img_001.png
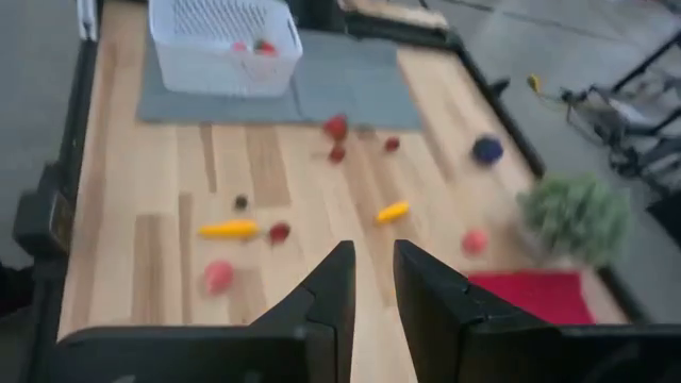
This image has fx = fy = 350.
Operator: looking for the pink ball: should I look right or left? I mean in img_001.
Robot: left
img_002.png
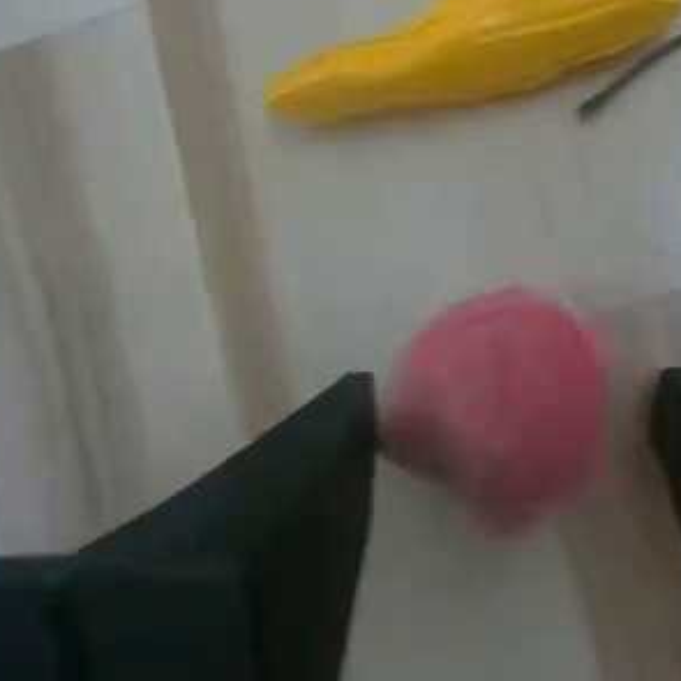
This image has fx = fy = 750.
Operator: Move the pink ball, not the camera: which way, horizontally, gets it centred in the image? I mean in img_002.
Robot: left
